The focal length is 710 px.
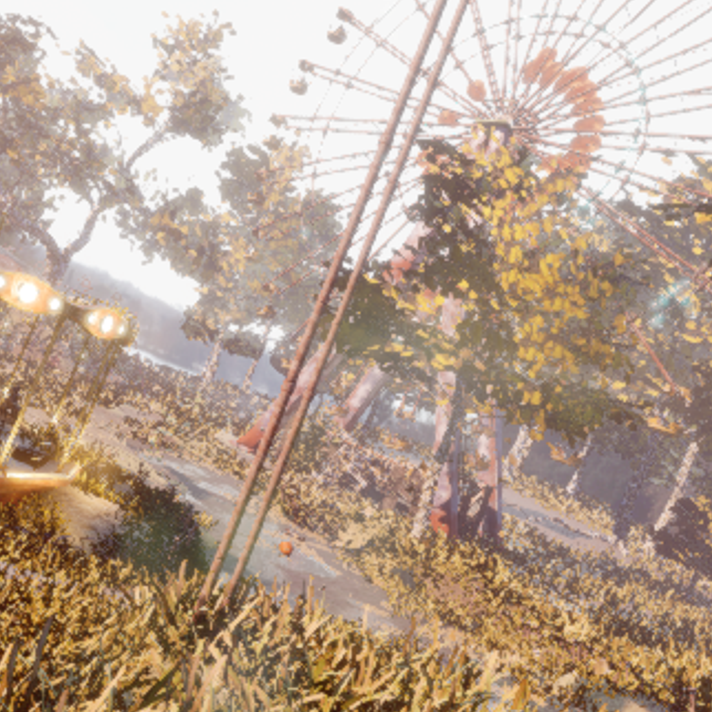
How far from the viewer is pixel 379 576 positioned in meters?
28.6

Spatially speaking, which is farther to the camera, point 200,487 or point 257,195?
point 257,195

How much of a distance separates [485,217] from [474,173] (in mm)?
2098

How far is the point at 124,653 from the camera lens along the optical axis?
7.78m

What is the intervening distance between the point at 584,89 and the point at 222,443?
3331cm

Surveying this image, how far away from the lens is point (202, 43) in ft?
222

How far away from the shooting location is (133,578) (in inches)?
511

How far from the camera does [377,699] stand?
937cm

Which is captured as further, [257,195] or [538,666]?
[257,195]

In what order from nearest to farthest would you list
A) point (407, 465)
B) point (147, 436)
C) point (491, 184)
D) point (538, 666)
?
point (538, 666) → point (491, 184) → point (147, 436) → point (407, 465)

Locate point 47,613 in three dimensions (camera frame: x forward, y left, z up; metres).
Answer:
(8.18, 3.71, -3.06)

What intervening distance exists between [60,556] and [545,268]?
23017mm

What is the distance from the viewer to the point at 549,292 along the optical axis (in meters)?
28.6

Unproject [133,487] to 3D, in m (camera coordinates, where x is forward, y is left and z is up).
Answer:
(21.20, 6.90, -4.00)

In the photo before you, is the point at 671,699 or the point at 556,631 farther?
the point at 556,631

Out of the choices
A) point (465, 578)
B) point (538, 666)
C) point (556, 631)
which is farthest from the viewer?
point (465, 578)

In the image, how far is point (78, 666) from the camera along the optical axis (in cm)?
780

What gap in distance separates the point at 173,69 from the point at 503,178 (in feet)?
156

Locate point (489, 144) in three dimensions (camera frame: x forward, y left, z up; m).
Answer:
(49.22, -8.78, 14.51)

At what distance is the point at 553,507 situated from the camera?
275 feet

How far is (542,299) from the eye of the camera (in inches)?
1133

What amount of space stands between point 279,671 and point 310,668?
40cm

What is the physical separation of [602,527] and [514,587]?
57.6 metres
